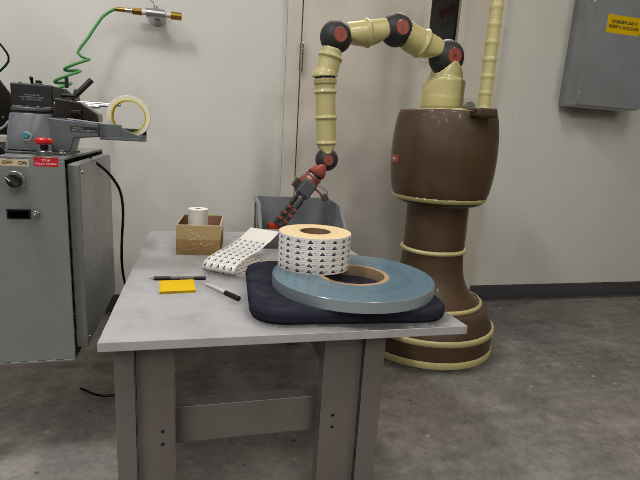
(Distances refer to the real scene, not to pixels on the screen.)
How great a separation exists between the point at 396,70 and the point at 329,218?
0.816 m

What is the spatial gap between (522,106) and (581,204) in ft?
2.211

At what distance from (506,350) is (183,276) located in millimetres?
1406

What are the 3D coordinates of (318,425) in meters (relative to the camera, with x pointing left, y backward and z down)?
(0.003, -1.088, 0.426)

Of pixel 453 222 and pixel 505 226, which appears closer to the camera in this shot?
pixel 453 222

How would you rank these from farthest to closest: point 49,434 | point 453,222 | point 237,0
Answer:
1. point 237,0
2. point 453,222
3. point 49,434

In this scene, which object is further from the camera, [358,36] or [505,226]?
[505,226]

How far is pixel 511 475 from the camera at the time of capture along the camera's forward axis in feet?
4.036

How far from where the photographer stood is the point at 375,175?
2260 millimetres

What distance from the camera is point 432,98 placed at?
1.725 metres

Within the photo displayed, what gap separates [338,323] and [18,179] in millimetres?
758

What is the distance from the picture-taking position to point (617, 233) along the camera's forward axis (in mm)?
2712

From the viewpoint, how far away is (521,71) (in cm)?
233.4

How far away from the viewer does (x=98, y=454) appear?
3.982ft

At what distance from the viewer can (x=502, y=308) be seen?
2.487 meters

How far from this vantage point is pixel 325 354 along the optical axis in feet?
3.425

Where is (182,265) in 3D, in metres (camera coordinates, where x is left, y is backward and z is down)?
(0.398, -1.371, 0.074)

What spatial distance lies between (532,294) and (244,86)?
74.84 inches

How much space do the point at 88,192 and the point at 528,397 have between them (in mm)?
1511

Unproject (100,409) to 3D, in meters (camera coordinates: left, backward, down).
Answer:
(0.651, -1.403, 0.503)

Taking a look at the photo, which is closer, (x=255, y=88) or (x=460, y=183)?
(x=460, y=183)

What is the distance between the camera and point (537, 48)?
7.636 ft

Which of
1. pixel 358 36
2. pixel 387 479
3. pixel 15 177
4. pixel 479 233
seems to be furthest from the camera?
pixel 479 233
